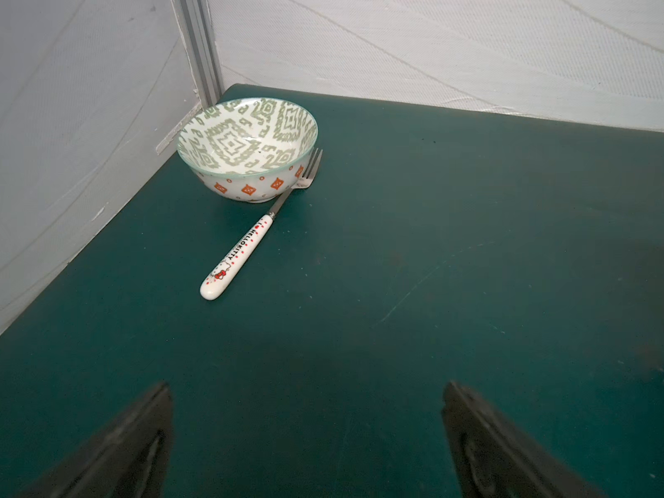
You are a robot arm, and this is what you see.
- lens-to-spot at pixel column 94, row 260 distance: 0.211 m
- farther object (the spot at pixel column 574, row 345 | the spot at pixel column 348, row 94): The spot at pixel column 348, row 94
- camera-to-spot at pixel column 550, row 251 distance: 0.235 m
